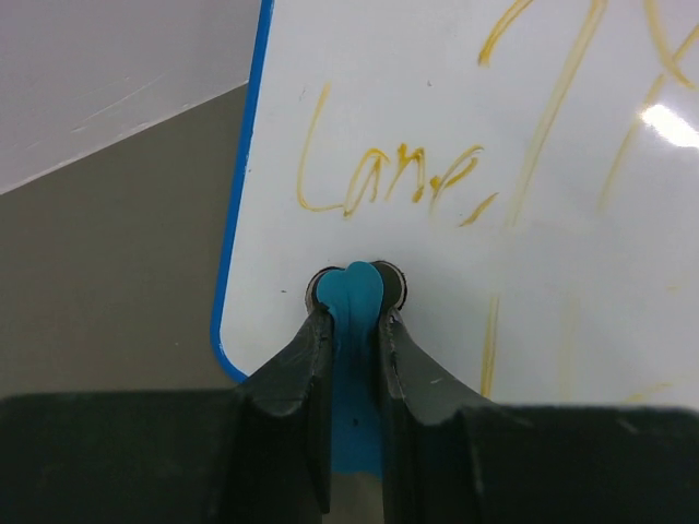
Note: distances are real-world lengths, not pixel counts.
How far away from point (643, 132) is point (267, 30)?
137 mm

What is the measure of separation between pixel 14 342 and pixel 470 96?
25.7 centimetres

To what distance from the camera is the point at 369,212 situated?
15.1cm

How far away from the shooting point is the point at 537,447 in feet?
0.106

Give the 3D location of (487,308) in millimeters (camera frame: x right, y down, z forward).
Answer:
(44, 15, 141)

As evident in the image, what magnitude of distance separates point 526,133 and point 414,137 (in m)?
0.035

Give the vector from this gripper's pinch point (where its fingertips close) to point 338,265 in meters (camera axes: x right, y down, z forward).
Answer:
(-0.007, -0.018, 0.009)

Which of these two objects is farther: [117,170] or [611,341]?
[117,170]

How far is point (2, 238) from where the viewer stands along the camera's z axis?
0.262 metres

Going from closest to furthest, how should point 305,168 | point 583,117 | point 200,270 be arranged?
point 583,117, point 305,168, point 200,270

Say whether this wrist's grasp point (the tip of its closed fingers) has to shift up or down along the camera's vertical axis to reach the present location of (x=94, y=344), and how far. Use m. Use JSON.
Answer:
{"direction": "down", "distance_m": 0.024}

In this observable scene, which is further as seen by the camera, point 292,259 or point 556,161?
point 292,259

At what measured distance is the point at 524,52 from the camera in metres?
0.125

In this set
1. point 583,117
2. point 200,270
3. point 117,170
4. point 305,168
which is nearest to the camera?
point 583,117

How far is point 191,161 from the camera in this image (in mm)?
280

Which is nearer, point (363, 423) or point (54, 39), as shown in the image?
point (363, 423)

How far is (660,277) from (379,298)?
8.2 centimetres

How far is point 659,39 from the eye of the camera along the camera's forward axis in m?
0.112

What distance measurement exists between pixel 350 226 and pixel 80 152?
241 millimetres

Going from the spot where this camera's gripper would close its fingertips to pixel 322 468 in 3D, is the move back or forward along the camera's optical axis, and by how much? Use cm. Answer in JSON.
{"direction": "back", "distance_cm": 6.3}

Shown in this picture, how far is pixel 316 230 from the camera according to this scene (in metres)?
0.162

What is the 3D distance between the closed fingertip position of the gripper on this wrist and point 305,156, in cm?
6.4

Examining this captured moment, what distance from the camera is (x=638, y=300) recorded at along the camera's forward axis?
12.7 cm

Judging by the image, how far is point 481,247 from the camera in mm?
139

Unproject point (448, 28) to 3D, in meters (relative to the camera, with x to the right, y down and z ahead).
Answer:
(0.029, -0.074, 0.134)

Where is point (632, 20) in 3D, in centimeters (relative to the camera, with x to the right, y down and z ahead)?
(7.5, -6.5, 11.3)

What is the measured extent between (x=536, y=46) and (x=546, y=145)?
0.095 ft
